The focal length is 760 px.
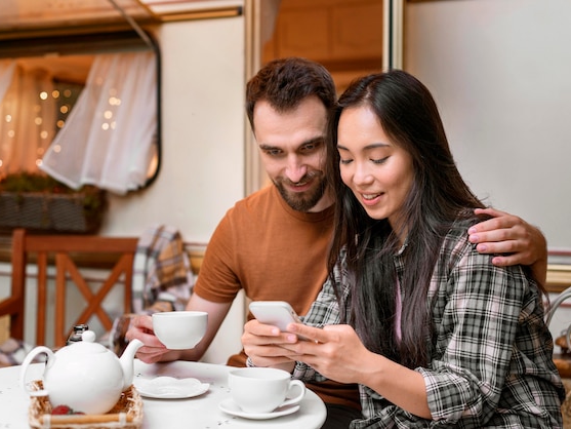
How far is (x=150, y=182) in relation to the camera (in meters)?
4.00

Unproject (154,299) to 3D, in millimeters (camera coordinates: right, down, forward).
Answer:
(-636, 410, 3663)

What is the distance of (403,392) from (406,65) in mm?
1963

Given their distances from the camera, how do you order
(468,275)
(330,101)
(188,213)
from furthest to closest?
1. (188,213)
2. (330,101)
3. (468,275)

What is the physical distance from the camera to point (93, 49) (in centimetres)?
406

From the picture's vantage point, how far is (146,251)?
12.4 ft

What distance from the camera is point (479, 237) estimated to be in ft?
5.53

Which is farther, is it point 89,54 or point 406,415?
point 89,54

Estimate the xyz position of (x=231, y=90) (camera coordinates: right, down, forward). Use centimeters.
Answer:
(-28, -63, 385)

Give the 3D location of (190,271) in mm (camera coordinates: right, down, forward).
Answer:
(-479, 286, 3800)

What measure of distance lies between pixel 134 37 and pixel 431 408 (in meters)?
2.94

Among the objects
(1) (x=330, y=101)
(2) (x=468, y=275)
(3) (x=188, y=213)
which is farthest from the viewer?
(3) (x=188, y=213)

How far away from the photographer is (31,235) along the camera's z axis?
3.94 metres

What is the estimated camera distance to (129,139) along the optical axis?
393cm

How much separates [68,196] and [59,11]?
936mm

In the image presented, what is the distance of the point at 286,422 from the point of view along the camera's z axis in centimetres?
152

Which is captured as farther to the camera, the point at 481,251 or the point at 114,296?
the point at 114,296

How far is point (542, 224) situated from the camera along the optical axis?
3.21 meters

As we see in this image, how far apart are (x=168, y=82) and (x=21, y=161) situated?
980mm

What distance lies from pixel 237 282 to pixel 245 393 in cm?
100

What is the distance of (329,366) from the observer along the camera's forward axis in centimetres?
155

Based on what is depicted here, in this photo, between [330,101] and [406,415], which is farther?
[330,101]

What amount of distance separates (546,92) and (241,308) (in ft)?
5.76
